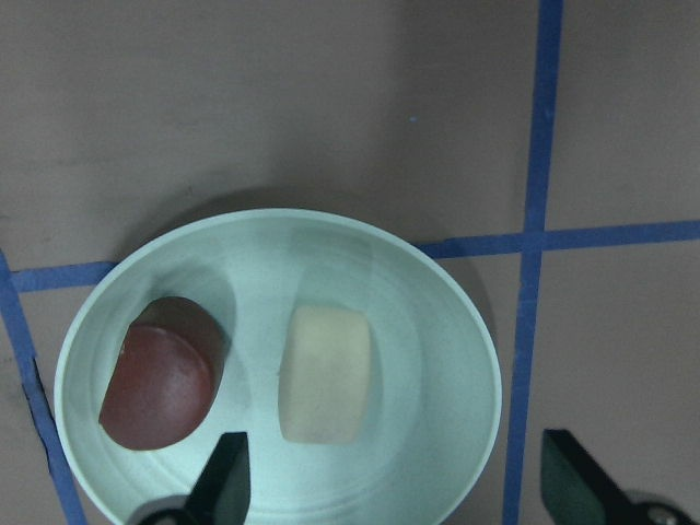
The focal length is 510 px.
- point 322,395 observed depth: 22.5 cm
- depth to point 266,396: 24.7 cm
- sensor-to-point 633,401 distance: 27.1 cm
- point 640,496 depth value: 29.6 cm
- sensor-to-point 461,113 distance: 21.2 cm
